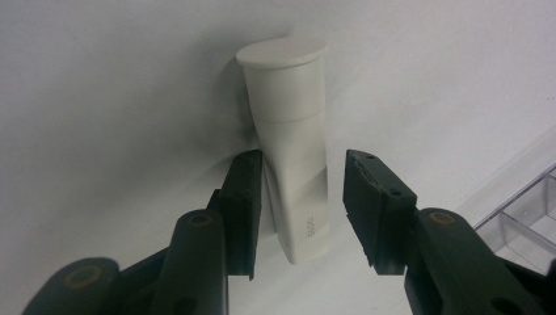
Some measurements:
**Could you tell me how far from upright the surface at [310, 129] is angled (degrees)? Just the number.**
87

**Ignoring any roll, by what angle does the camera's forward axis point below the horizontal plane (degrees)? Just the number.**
56

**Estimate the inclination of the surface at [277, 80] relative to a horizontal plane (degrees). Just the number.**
30

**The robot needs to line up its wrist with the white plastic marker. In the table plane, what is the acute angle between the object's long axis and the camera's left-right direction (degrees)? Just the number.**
81

